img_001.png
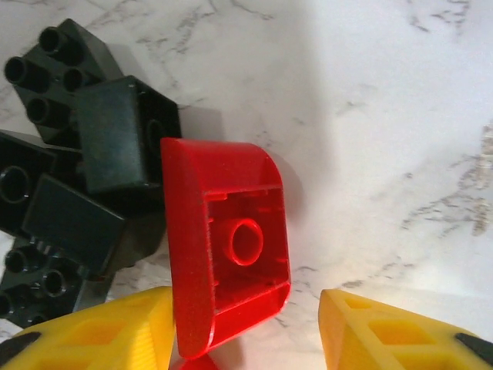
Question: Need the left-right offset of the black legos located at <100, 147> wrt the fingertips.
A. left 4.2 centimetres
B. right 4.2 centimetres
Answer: A

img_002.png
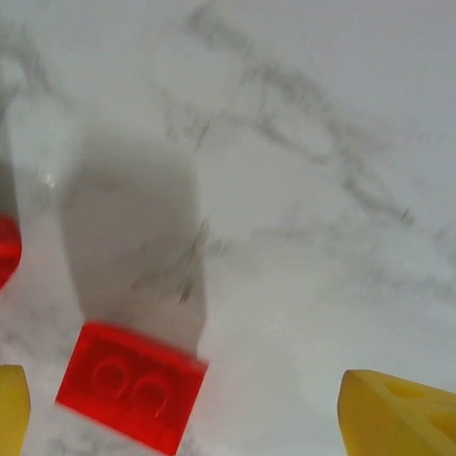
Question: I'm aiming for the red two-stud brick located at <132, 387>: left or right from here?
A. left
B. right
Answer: A

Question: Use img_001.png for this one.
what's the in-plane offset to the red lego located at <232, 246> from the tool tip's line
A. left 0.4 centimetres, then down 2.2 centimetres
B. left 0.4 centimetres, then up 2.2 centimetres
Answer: B

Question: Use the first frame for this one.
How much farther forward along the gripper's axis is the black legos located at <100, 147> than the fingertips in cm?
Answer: 1.2 centimetres

